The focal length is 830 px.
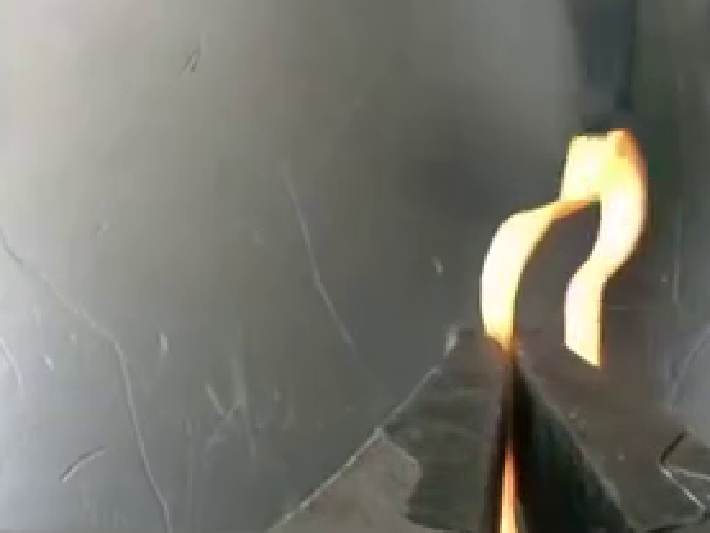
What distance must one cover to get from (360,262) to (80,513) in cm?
8.6

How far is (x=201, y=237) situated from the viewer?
211mm

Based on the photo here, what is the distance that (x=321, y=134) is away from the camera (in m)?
0.21

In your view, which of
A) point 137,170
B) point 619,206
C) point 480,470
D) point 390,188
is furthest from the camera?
point 137,170

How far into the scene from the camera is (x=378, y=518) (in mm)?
61

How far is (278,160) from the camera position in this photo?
0.21 meters

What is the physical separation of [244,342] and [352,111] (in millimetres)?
62

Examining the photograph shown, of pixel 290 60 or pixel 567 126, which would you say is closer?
pixel 567 126

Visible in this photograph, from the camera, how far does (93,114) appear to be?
0.766ft

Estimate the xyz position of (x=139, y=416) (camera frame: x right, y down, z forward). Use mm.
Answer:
(-50, 35, 202)

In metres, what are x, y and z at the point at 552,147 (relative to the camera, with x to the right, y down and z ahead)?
(0.046, -0.027, 0.187)

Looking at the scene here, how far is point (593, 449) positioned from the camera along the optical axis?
0.07 meters

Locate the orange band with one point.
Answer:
[503,283]

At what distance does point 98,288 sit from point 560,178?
11.8 centimetres

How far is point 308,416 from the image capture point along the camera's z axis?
0.19 metres

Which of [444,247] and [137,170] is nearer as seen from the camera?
[444,247]

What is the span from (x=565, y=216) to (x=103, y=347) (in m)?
0.12

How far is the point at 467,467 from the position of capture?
68 millimetres
